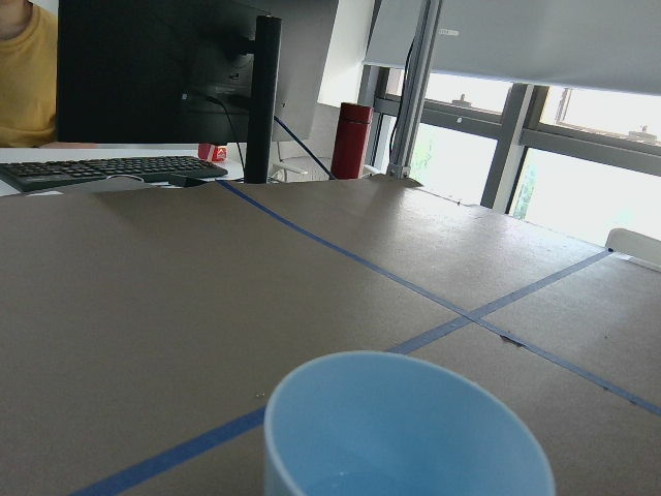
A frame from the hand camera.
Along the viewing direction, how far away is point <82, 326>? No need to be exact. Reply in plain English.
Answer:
The depth is 12 inches.
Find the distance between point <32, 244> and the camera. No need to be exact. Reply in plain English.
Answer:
It's about 16 inches away.
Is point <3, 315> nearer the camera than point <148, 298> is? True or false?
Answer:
true
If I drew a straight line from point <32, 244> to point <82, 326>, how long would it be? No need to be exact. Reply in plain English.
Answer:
Approximately 6 inches.
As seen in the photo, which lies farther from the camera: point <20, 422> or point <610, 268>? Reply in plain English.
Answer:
Point <610, 268> is farther.
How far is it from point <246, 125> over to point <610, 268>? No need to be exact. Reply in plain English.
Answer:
I get 24 inches.
